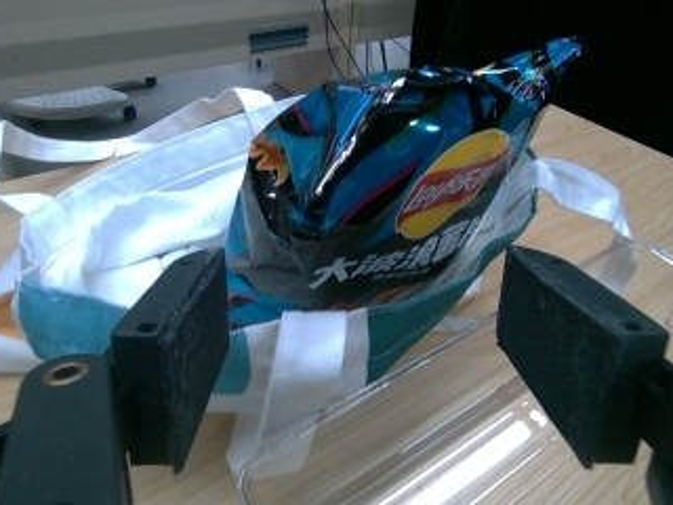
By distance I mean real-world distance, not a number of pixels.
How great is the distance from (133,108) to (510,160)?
1.850 m

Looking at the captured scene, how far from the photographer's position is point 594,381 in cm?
7.5

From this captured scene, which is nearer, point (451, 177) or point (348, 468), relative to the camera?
point (451, 177)

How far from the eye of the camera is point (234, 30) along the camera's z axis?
136.4 centimetres

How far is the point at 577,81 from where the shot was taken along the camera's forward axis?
4.401 ft

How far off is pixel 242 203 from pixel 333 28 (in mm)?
1484

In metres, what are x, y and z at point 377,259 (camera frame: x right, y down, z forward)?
(0.018, 0.003, 0.207)

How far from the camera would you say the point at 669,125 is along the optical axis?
1185mm

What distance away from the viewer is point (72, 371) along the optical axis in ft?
0.214

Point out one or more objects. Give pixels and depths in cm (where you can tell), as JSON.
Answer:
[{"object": "blue crisp packet", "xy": [388, 179], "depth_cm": 16.5}, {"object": "clear plastic tray", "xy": [461, 442]}, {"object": "white tote bag", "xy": [114, 226], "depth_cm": 29.3}]

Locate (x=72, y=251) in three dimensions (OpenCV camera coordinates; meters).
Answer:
(-0.153, -0.001, 0.258)

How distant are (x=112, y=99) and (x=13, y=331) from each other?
1685mm

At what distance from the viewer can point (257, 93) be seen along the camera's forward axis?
35.7cm

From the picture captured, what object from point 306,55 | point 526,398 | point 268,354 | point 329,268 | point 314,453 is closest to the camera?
point 268,354

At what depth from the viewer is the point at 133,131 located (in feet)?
5.488

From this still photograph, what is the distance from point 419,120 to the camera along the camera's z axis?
157mm

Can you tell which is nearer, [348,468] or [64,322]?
[64,322]

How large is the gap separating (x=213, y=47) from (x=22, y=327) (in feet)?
4.539
